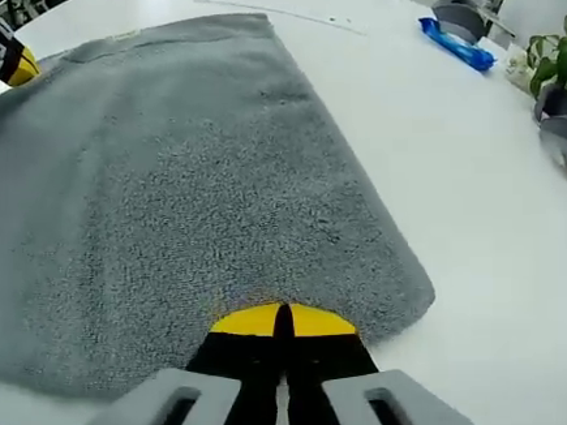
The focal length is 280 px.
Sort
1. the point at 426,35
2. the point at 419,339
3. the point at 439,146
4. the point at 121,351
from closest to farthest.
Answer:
1. the point at 121,351
2. the point at 419,339
3. the point at 439,146
4. the point at 426,35

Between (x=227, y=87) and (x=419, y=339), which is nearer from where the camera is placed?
(x=419, y=339)

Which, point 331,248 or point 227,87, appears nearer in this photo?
point 331,248

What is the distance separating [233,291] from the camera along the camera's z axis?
118mm

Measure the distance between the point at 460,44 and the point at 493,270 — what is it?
459 millimetres

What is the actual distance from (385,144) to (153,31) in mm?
267

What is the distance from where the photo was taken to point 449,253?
0.16 metres

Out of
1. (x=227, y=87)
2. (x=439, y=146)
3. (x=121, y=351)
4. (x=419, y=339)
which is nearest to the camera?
(x=121, y=351)

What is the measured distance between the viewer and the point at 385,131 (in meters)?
0.21

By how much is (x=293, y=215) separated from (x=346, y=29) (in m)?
0.34

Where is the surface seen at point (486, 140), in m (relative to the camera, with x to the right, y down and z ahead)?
(0.229, -0.073, 0.239)

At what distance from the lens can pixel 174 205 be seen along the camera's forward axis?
0.13 m

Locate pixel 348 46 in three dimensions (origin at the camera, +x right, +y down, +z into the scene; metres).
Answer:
(0.085, -0.207, 0.295)

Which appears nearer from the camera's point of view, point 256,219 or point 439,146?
point 256,219

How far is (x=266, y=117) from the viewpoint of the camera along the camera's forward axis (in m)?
0.17

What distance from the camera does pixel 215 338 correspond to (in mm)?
84

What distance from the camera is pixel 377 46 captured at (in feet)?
1.03

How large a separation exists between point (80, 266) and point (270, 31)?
0.28 m

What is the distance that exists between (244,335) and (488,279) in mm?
166

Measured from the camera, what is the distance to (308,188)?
0.15 metres

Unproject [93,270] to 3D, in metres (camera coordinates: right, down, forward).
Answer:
(-0.092, 0.031, 0.109)

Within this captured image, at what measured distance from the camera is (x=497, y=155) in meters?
0.23
